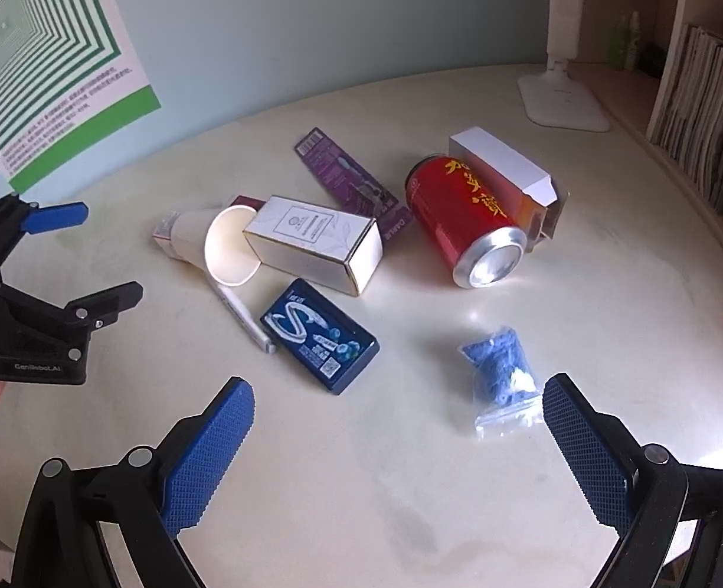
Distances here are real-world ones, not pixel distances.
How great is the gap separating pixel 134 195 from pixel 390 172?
422mm

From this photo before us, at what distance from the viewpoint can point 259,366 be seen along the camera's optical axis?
286 mm

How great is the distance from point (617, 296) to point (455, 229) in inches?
6.08

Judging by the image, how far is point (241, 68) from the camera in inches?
18.61

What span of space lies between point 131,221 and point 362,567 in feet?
1.685

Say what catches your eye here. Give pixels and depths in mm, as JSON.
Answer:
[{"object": "flat dark blue gum box", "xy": [320, 336], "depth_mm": 265}, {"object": "shiny red drink can", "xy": [467, 224], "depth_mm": 242}, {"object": "open white box", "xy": [503, 165], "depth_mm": 269}]

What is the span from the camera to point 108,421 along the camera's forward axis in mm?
284

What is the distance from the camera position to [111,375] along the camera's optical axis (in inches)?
12.31

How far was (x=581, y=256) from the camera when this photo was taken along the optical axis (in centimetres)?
27.6

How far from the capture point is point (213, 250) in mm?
295

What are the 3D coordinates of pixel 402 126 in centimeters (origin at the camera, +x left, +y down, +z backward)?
(-4.9, -21.3, -42.5)

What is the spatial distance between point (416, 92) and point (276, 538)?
558mm

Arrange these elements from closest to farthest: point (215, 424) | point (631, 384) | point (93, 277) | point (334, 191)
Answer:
point (215, 424)
point (631, 384)
point (334, 191)
point (93, 277)

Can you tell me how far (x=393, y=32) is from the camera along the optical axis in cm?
45.2

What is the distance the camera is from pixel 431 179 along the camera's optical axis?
0.274m

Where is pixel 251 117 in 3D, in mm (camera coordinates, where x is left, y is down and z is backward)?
(187, -287, -529)

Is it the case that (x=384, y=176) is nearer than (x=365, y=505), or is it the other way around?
(x=365, y=505)

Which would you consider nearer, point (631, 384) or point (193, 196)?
point (631, 384)
